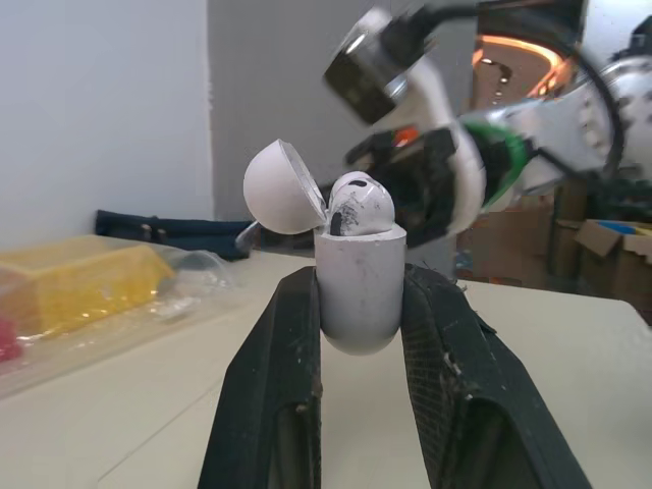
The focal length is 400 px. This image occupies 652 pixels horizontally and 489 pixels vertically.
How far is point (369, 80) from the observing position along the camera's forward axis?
0.587ft

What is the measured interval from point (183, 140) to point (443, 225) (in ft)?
2.509

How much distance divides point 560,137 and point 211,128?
811 millimetres

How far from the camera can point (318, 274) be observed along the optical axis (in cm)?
9.0

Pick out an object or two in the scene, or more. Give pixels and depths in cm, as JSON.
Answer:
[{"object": "lid", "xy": [280, 187], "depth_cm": 8.7}, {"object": "earbud", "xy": [357, 201], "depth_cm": 8.6}]

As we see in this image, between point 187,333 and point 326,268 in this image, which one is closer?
point 326,268

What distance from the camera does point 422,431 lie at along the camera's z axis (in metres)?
0.074

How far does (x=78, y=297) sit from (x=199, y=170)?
49.6cm

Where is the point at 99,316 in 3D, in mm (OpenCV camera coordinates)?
(-265, 83, 455)

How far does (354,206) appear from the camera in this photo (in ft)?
0.280

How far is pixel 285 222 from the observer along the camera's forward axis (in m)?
0.090

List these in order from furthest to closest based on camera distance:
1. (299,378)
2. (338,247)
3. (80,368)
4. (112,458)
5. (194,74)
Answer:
1. (194,74)
2. (80,368)
3. (112,458)
4. (338,247)
5. (299,378)

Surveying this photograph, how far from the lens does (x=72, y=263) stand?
44.9 centimetres

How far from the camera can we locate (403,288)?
0.293 feet

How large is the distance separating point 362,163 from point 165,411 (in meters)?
0.236

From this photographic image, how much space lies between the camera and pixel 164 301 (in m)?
0.497

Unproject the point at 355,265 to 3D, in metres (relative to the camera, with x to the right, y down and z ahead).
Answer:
(0.006, 0.004, 0.082)

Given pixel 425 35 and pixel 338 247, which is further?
pixel 425 35
